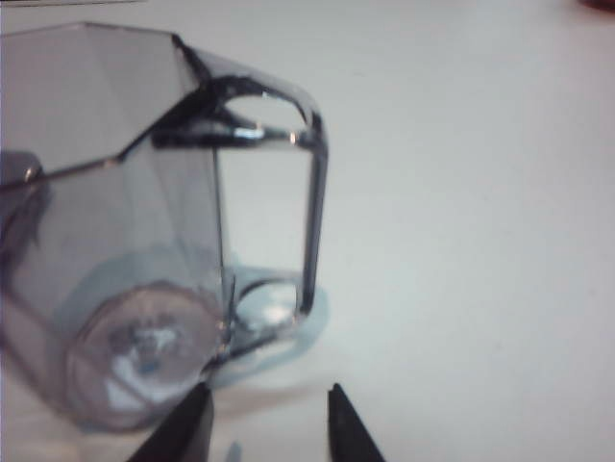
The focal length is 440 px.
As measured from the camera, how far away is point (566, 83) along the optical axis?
1.024ft

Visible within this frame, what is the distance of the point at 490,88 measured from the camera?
1.014ft

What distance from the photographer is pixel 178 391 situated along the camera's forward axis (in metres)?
0.146

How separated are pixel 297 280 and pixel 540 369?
0.098 metres

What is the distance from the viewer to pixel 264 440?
141 mm

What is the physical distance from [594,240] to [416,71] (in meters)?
0.185

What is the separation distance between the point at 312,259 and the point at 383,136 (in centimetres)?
10.9

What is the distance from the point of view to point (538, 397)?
0.150 meters

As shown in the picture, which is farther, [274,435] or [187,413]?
[274,435]

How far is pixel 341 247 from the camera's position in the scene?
0.202m

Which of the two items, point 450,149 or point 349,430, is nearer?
point 349,430

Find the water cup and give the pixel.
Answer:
(126, 221)

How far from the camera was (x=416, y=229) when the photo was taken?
8.25 inches

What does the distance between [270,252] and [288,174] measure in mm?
59

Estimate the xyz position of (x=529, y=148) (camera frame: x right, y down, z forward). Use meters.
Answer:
(0.126, -0.047, 0.256)

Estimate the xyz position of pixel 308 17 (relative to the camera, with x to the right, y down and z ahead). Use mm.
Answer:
(-4, -200, 415)

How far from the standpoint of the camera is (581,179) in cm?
23.4

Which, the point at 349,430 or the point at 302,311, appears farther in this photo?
the point at 302,311
